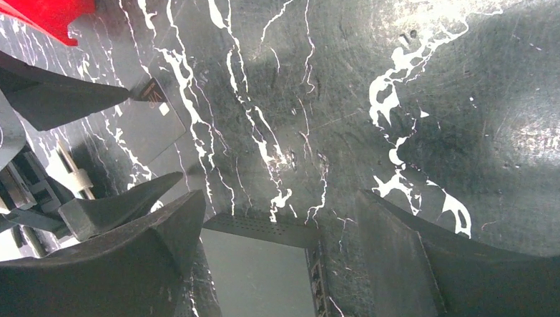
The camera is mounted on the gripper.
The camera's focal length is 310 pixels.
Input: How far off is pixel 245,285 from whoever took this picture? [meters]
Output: 0.248 m, roughly.
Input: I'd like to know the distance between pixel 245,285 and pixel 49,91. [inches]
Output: Approximately 8.1 in.
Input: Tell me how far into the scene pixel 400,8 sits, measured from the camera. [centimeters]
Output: Roughly 14.9 cm.
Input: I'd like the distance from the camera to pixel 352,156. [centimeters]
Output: It's 18.9 cm away.
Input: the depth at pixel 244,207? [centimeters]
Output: Estimated at 25.5 cm.
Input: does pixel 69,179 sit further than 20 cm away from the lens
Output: Yes.
